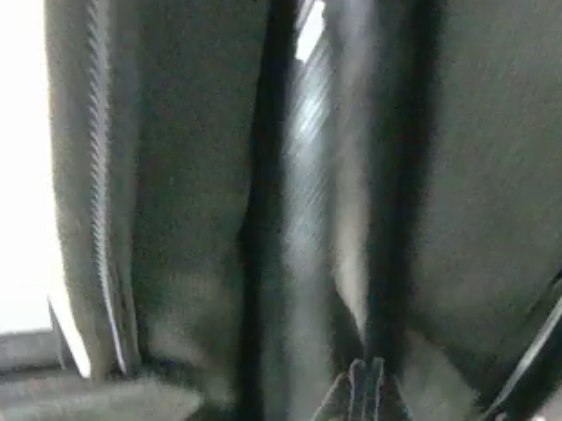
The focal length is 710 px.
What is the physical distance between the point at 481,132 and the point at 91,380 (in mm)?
85

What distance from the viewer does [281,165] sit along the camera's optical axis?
134 millimetres

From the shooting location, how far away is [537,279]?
4.86 inches

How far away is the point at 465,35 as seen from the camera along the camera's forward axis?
0.366 ft

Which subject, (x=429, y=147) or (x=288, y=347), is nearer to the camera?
(x=429, y=147)

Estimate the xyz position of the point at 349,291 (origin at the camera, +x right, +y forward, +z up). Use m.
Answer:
(0.013, 0.136, -0.016)

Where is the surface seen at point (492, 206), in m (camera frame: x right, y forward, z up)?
(0.037, 0.121, 0.001)

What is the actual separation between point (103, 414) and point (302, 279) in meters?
0.046

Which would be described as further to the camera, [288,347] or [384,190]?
[288,347]

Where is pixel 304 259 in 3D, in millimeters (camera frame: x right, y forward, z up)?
(5, 140, -10)

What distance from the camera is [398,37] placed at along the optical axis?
0.379 feet

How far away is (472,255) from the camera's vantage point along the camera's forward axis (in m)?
0.127

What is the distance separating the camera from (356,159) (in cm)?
12.6

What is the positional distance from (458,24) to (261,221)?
5.4 centimetres

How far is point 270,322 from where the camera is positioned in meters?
0.151

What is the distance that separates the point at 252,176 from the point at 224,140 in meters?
0.011

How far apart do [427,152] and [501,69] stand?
0.020 m

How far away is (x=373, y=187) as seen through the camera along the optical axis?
0.127 metres

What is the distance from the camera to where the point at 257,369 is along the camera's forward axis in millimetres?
158

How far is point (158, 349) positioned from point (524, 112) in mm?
83
